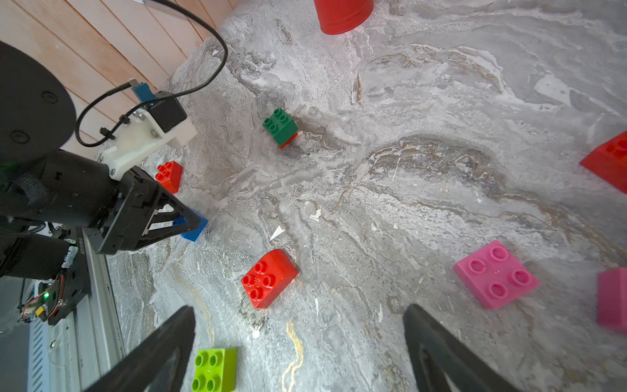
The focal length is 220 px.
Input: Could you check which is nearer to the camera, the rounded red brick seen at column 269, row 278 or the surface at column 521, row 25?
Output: the rounded red brick seen at column 269, row 278
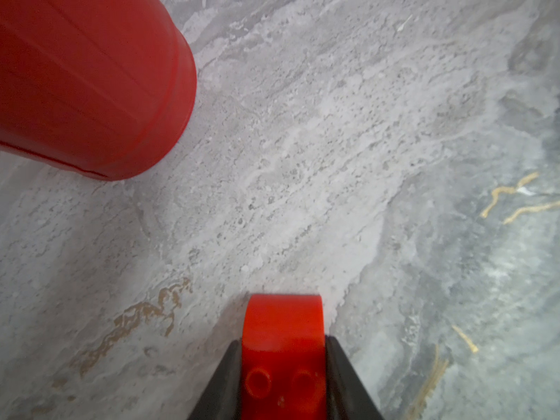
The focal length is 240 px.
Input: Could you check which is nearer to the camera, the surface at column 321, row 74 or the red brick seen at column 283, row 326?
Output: the red brick seen at column 283, row 326
